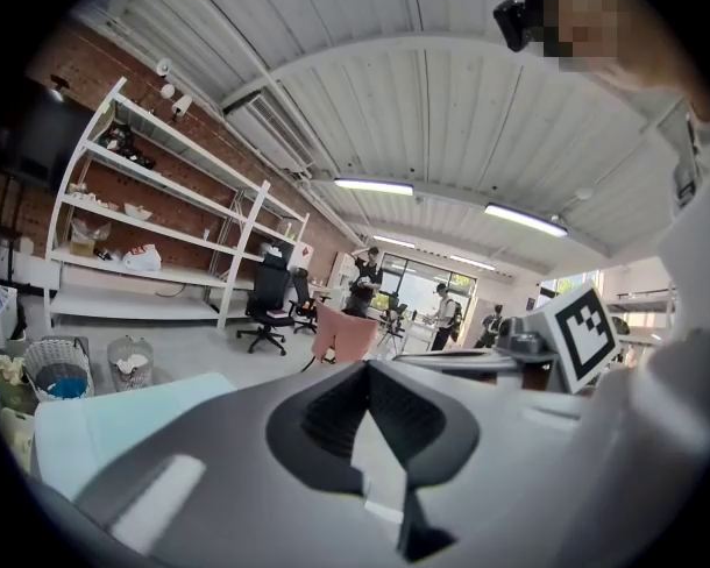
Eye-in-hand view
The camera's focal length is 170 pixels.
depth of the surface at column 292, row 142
229.4 cm
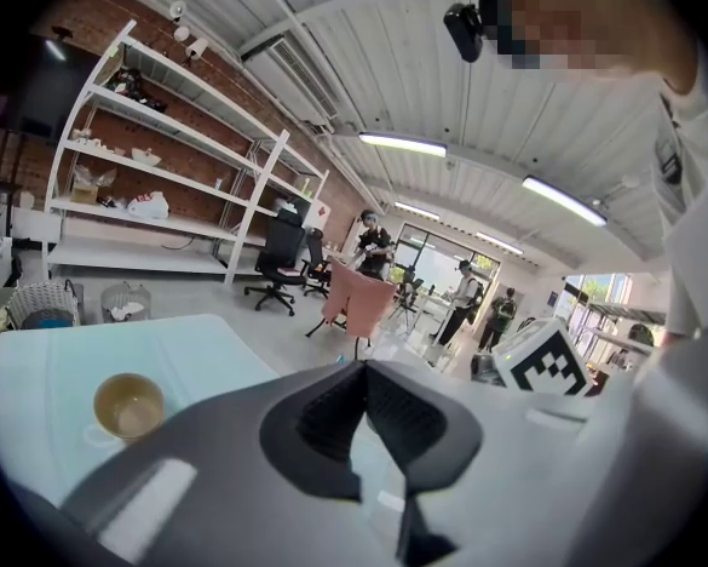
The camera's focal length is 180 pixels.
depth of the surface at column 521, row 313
392.1 cm
